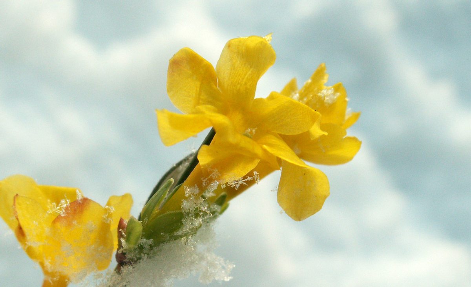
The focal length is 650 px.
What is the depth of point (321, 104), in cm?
9.1
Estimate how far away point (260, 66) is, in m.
0.082
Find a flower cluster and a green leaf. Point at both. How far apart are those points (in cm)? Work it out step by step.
Flower cluster: at (258, 124), depth ~ 8.3 cm
Green leaf: at (156, 200), depth ~ 8.0 cm
Offset across the image ~ 1.6 cm
Depth offset = 8.3 - 8.0 = 0.3 cm
Total distance = sqrt(offset across the image**2 + depth offset**2) = sqrt(1.6**2 + 0.3**2) = 1.6 cm
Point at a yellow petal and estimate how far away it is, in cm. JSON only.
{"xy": [79, 240], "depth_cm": 7.9}
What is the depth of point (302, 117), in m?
0.081
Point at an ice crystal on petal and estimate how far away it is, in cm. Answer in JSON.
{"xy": [244, 181], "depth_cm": 8.4}
